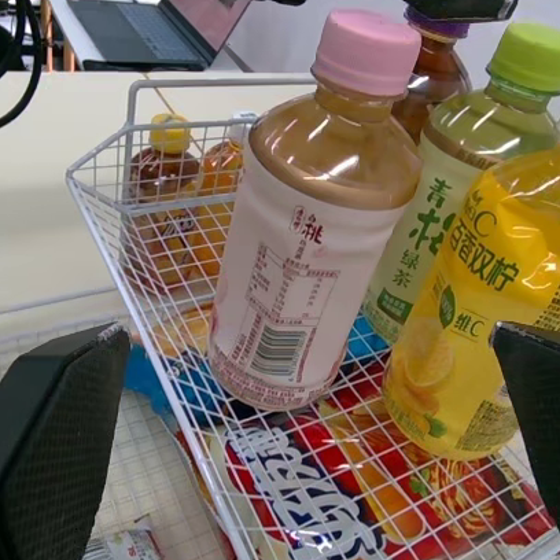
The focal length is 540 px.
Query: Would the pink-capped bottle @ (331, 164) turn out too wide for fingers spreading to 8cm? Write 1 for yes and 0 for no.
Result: 0
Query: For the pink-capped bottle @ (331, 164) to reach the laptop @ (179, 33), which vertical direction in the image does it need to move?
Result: Up.
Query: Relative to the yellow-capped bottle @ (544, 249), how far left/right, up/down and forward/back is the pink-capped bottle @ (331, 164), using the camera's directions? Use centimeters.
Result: 6.7cm to the left, then 2.8cm up, then 0.5cm forward.
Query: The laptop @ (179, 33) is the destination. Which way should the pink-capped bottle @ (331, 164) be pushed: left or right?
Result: Left.
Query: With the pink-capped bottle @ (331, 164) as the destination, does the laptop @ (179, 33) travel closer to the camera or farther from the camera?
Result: Closer.
